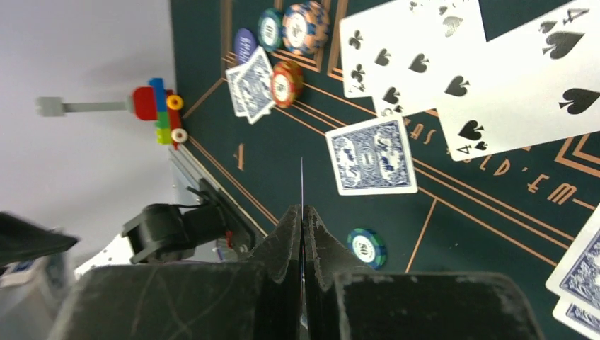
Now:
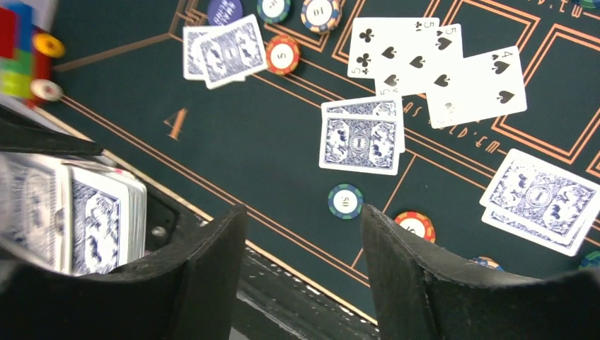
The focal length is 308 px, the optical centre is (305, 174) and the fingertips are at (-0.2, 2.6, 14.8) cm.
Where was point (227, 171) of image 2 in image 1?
[275, 201]
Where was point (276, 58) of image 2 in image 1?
[277, 90]
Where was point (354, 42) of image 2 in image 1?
[345, 53]
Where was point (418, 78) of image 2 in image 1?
[423, 88]
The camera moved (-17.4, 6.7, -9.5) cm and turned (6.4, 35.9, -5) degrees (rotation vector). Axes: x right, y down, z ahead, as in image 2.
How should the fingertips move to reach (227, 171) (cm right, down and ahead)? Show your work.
In image 1: (275, 201)
Lens distortion: small
Corrected for the turn = (275, 201) rotated by (-6.4, -35.9, 5) degrees = (24, 238)
Parallax in x = 24 − 227 = -203 px
Pixels from centre = 24 − 305 = -281 px
Depth = (focal length × move right − pixels from centre × move ahead) / parallax = (308 × (-17.4) − (-281) × (-9.5)) / (-203) = (-5359.2 − 2669.5) / (-203) = -8028.7 / (-203) = 39.6 cm
Right of the camera = (x − centre x) × depth / focal length = (227 − 305) × 39.6 / 308 = -10.0 cm
Down from the camera = (y − centre y) × depth / focal length = (171 − 174) × 39.6 / 308 = -0.4 cm
Offset = (right, down, depth) − fingertips = (-10.0, -0.4, 39.6) − (-0.2, 2.6, 14.8) = (-9.8, -3.0, 24.8) cm
Would the fingertips close on that exact spot? no
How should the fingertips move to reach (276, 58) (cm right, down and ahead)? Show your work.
In image 1: (277, 90)
Lens distortion: small
Corrected for the turn = (277, 90) rotated by (-6.4, -35.9, 5) degrees = (51, 95)
Parallax in x = 51 − 276 = -225 px
Pixels from centre = 51 − 305 = -254 px
Depth = (focal length × move right − pixels from centre × move ahead) / parallax = (308 × (-17.4) − (-254) × (-9.5)) / (-225) = (-5359.2 − 2413) / (-225) = -7772.2 / (-225) = 34.5 cm
Right of the camera = (x − centre x) × depth / focal length = (276 − 305) × 34.5 / 308 = -3.2 cm
Down from the camera = (y − centre y) × depth / focal length = (58 − 174) × 34.5 / 308 = -13.0 cm
Offset = (right, down, depth) − fingertips = (-3.2, -13.0, 34.5) − (-0.2, 2.6, 14.8) = (-3.0, -15.6, 19.7) cm
Would the fingertips close on that exact spot? no
